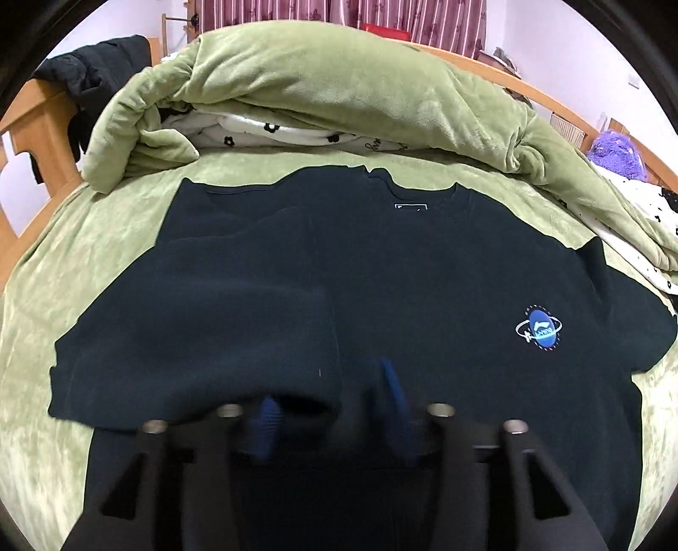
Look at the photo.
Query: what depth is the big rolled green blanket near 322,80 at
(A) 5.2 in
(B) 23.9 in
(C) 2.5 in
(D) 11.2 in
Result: D
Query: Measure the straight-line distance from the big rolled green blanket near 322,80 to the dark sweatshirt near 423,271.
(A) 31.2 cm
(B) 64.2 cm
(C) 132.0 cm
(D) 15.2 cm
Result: A
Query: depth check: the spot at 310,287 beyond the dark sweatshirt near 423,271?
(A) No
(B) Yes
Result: A
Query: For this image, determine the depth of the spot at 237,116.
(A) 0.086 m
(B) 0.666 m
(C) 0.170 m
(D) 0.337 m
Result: D
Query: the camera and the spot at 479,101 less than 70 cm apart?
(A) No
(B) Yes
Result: B
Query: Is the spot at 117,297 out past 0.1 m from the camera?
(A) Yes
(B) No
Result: A
